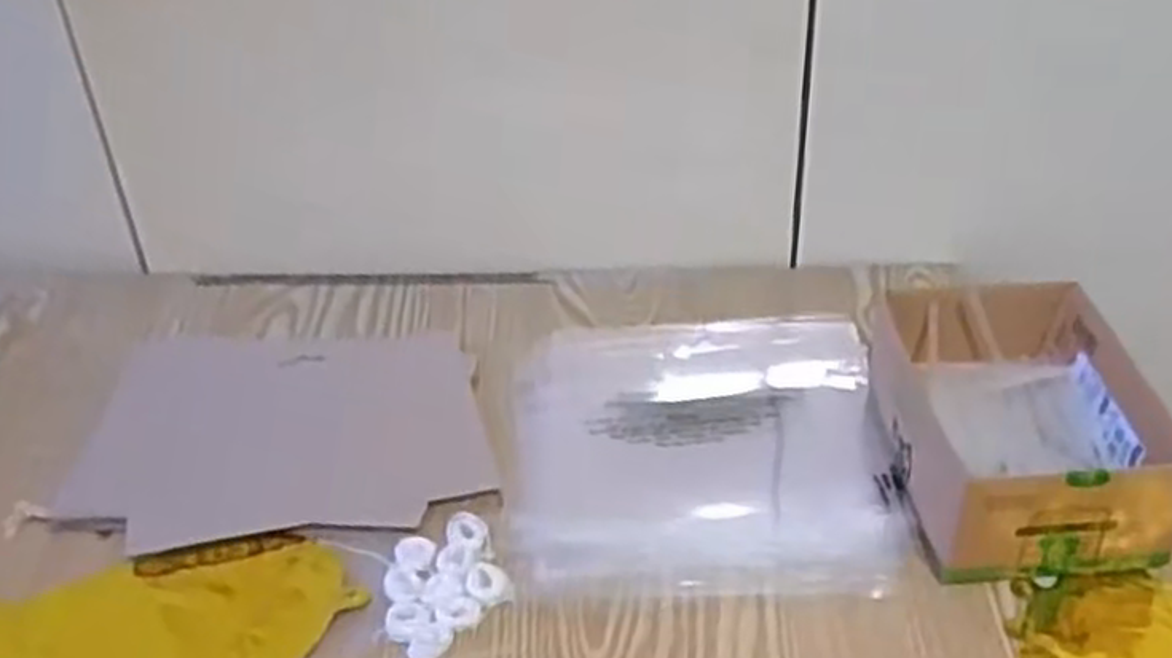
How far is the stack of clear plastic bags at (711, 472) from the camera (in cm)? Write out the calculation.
Endpoints: (505, 519), (909, 522)
Real span: about 24.5 cm
Span in the image = sqrt((909 - 505)^2 + (522 - 519)^2) = 404 px
Focal length: about 1170 px
Distance = focal length * real span / span in the image = 1170 * 24.5 / 404 = 71.0 cm
